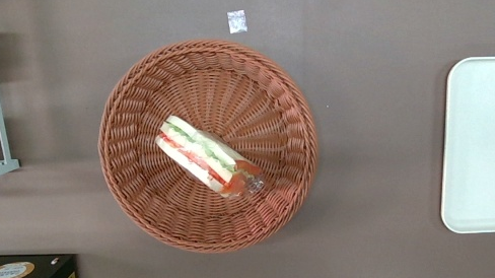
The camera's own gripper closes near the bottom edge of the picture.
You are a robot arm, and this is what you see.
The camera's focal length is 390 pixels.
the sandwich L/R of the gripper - left
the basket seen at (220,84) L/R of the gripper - left
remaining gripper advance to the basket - 41.0 cm
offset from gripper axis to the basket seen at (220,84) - left by 4.5 cm; up by 7.2 cm
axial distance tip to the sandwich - 32.8 cm
